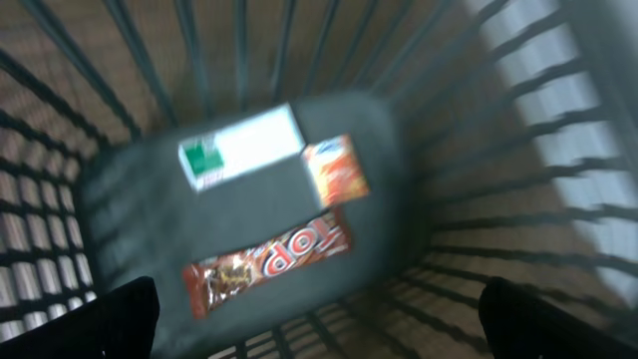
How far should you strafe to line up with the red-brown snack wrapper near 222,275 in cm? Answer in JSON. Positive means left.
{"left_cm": 10.1}

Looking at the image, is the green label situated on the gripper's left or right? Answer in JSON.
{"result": "left"}

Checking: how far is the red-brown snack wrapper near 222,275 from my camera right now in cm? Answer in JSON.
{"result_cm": 33.1}

